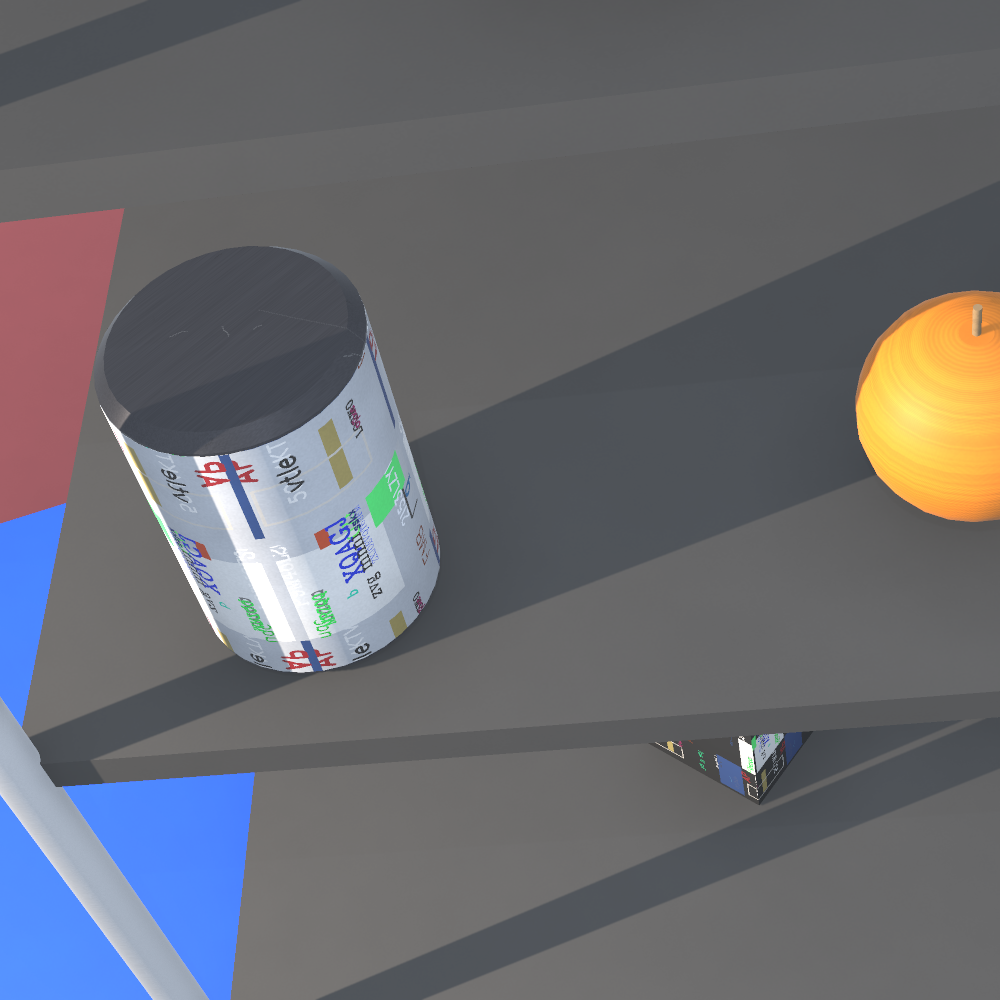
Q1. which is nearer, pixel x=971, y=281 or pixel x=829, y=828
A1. Pixel x=971, y=281.

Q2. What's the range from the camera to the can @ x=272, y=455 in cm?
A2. 48.5 centimeters.

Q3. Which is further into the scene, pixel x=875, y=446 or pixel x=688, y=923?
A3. Pixel x=688, y=923.

